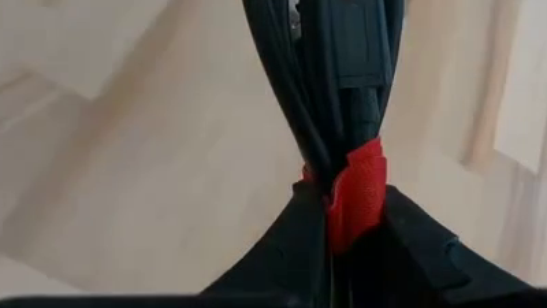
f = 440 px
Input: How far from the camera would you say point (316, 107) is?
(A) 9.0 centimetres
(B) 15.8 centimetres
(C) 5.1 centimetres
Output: (A)
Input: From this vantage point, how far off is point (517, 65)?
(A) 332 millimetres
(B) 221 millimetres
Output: (A)
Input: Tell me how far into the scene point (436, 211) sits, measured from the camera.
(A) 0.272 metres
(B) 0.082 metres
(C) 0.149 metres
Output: (A)
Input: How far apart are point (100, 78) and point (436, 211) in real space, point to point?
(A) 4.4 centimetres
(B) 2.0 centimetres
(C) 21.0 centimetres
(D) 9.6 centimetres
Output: (C)
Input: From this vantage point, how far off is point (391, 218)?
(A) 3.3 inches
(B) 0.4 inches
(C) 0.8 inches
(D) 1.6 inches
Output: (A)
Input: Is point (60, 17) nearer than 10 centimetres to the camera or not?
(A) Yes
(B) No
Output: (B)
